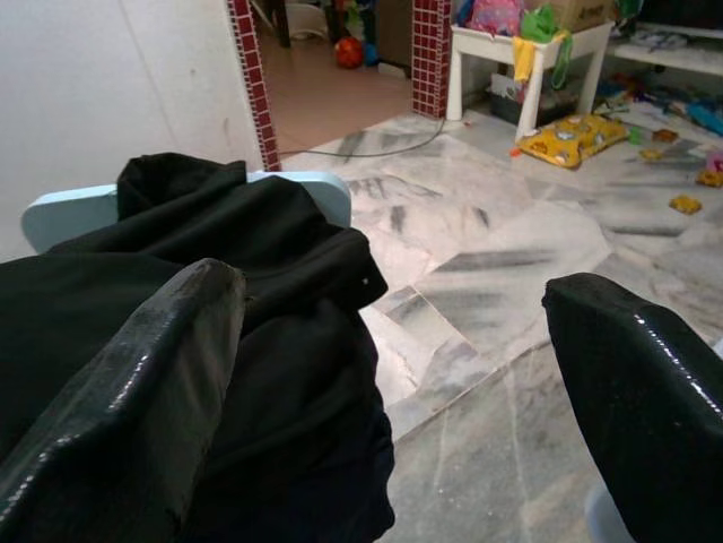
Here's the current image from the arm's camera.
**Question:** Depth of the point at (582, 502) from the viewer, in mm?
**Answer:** 819 millimeters

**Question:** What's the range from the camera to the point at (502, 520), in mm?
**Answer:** 808 millimeters

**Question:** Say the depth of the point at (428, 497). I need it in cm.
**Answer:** 84.6 centimeters

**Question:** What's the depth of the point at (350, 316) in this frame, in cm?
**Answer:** 37.3 centimeters

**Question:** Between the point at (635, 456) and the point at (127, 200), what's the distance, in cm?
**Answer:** 49.1 centimeters

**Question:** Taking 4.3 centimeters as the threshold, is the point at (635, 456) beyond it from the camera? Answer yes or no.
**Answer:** Yes

